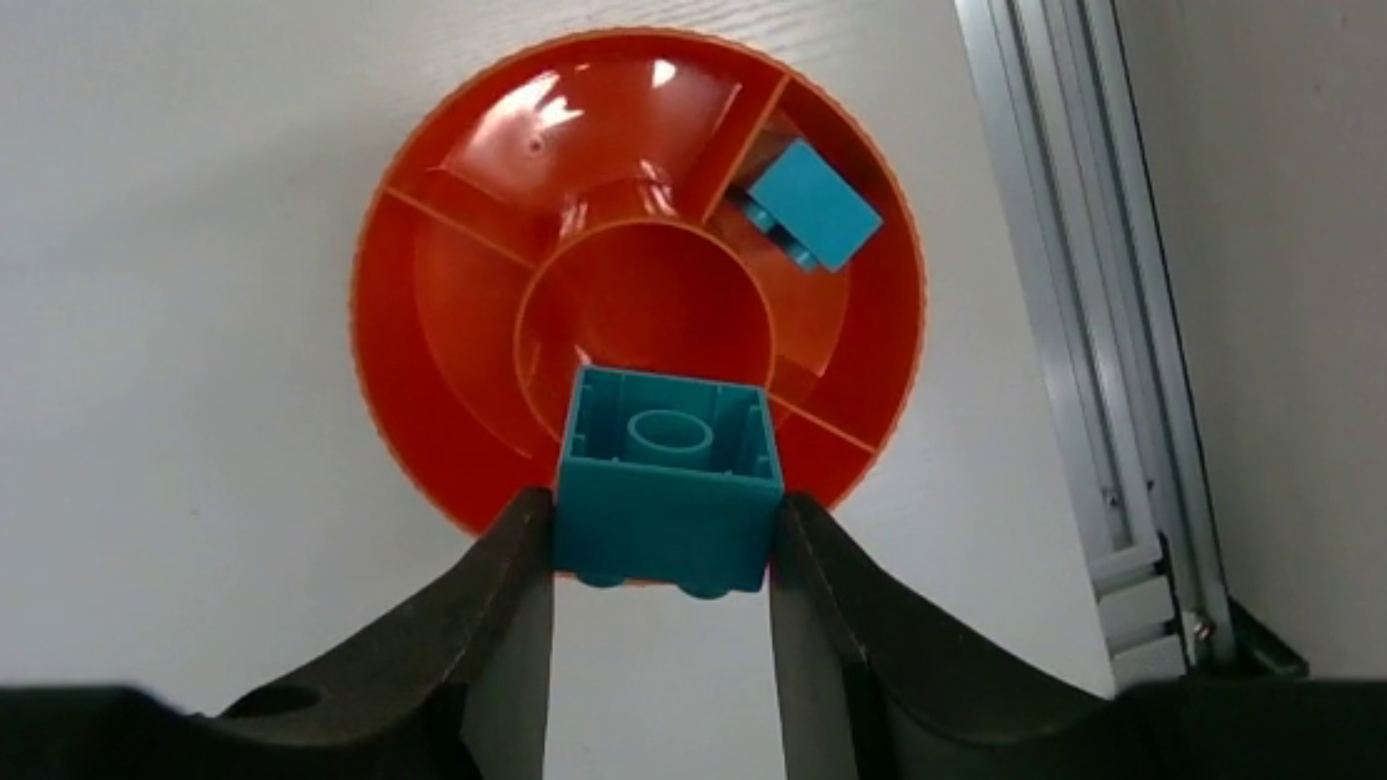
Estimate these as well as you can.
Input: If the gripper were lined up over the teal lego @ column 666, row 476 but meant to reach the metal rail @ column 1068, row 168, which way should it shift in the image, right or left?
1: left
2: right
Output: 2
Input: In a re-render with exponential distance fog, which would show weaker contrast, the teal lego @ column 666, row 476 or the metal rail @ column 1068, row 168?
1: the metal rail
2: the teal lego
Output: 1
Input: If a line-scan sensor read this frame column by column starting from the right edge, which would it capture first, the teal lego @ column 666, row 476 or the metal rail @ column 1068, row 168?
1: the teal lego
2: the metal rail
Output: 2
